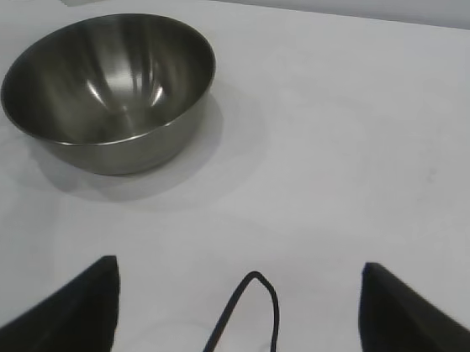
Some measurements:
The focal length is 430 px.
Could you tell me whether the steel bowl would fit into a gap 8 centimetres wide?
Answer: no
